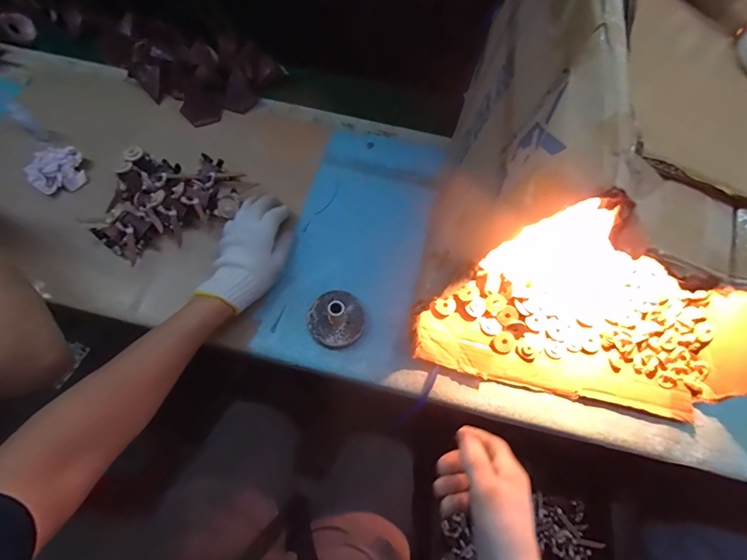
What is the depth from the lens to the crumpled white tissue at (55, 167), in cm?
61.7
